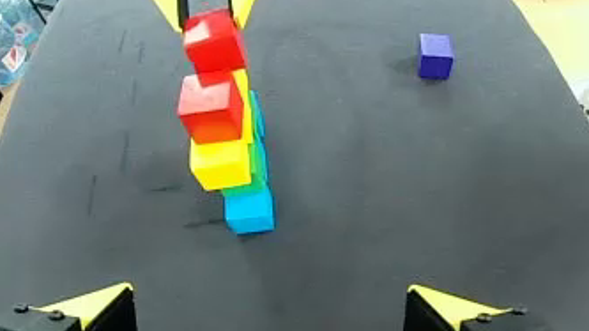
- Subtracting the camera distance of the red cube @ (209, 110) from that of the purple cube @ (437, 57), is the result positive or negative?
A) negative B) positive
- B
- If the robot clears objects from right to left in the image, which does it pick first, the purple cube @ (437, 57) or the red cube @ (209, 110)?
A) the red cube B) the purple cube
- B
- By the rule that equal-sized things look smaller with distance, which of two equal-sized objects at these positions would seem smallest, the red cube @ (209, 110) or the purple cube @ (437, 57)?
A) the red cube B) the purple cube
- B
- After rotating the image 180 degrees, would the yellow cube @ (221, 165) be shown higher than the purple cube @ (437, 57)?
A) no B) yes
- B
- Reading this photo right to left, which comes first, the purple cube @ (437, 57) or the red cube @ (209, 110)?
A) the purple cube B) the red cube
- A
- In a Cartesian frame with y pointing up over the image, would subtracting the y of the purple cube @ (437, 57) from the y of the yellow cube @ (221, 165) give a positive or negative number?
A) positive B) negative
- B
